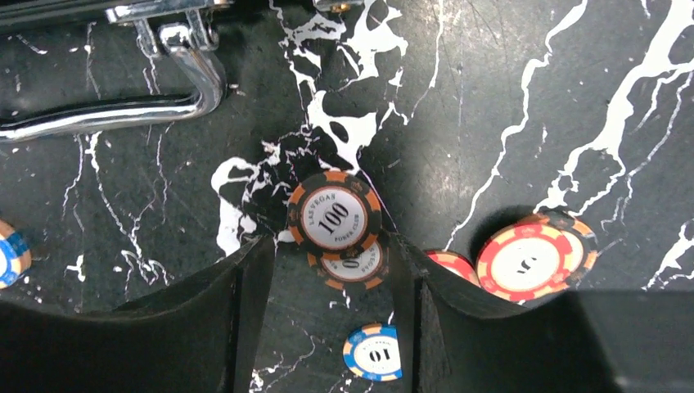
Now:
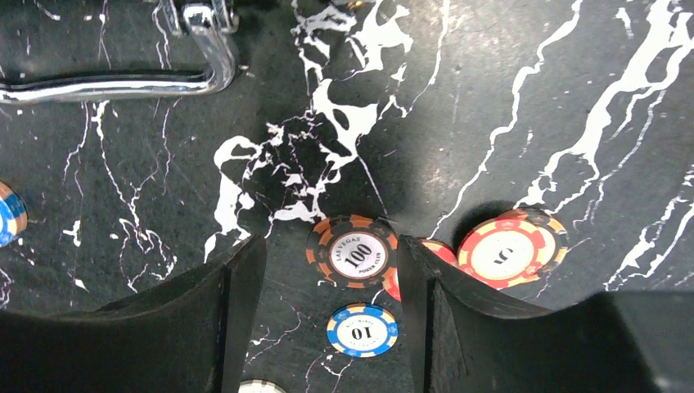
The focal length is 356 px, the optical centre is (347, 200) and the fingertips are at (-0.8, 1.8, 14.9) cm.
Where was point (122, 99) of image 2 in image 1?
[114, 129]
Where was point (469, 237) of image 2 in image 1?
[487, 247]
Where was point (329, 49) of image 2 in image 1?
[320, 59]
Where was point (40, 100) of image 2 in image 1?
[32, 136]
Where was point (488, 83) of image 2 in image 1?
[493, 81]
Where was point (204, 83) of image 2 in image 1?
[192, 106]
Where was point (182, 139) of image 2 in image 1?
[178, 165]
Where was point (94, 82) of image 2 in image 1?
[83, 114]
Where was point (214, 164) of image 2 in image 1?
[212, 189]
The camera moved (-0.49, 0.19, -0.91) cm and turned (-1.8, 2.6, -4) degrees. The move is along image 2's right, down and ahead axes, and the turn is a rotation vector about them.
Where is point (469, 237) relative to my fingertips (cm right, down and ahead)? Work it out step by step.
In image 1: (487, 247)
Lens distortion: small
With the camera's turn undone = (487, 247) rotated by (1.8, -2.6, 4) degrees = (465, 244)
Parallax in y = 244 - 237 = 7 px, too small to triangulate
Depth by eye ≈ 16.0 cm
Right of the camera = (x - centre x) * depth / focal length = (469 - 347) * 16.0 / 356 = 5.5 cm
Down from the camera = (y - centre y) * depth / focal length = (237 - 200) * 16.0 / 356 = 1.7 cm
Offset = (right, down, depth) - fingertips = (5.5, 1.7, 16.0) - (-0.8, 1.8, 14.9) = (6.3, -0.1, 1.1) cm
Between the fingers? no
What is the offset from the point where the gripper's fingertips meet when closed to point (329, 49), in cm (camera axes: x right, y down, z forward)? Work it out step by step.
In image 1: (320, 59)
Lens distortion: small
With the camera's turn undone = (320, 59) rotated by (1.8, -2.6, 4) degrees = (314, 43)
Parallax in x = 314 - 329 = -15 px
Pixels from centre = 314 - 347 = -33 px
Depth = (focal length * move right - pixels from centre * move ahead) / parallax = (356 * (-0.49) - (-33) * (-0.91)) / (-15) = (-174.44 - 30.03) / (-15) = -204.47 / (-15) = 13.6 cm
Right of the camera = (x - centre x) * depth / focal length = (329 - 347) * 13.6 / 356 = -0.7 cm
Down from the camera = (y - centre y) * depth / focal length = (49 - 200) * 13.6 / 356 = -5.8 cm
Offset = (right, down, depth) - fingertips = (-0.7, -5.8, 13.6) - (-0.8, 1.8, 14.9) = (0.1, -7.6, -1.3) cm
Between the fingers? no
